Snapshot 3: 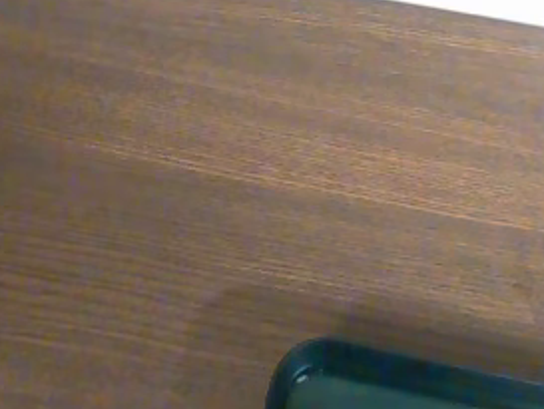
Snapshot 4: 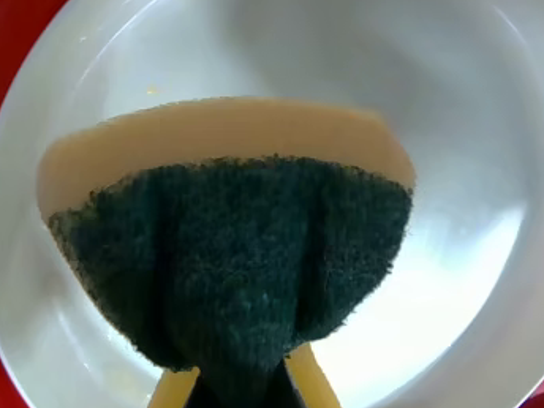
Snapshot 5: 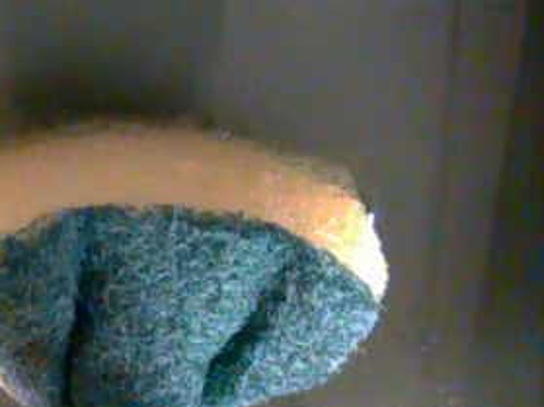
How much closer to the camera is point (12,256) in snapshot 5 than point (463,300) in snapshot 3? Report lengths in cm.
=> 25.6 cm.
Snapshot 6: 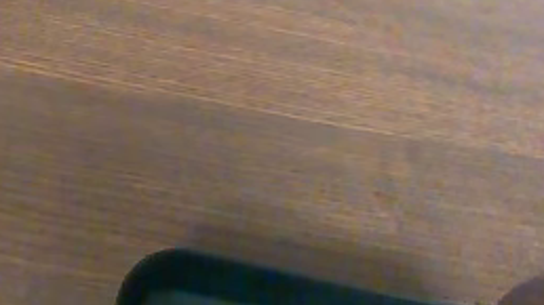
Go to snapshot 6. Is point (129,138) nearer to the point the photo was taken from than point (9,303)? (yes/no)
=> No.
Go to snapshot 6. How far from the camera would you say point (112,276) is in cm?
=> 30.8 cm.
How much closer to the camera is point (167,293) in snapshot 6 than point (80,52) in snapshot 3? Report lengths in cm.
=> 9.6 cm.
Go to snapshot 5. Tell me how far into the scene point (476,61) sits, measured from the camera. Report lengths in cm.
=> 9.4 cm.
